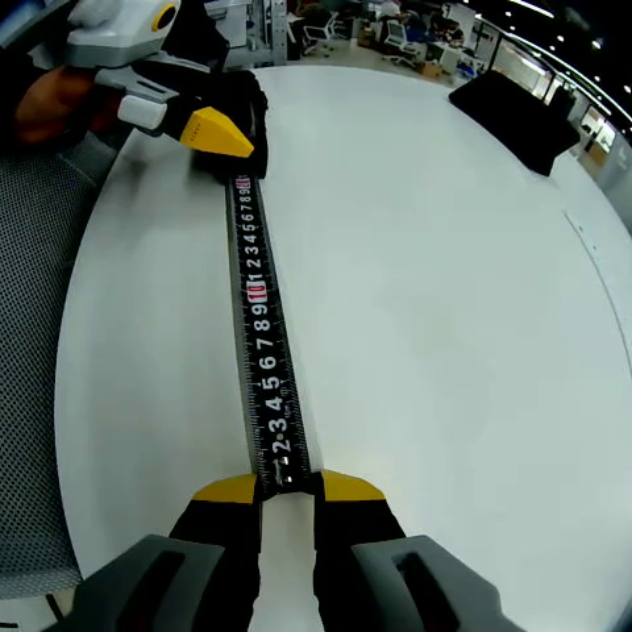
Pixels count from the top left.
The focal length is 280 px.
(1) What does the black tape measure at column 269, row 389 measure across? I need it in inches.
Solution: roughly 0.9 in
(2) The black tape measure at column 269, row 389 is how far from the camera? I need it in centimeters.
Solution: roughly 12.1 cm
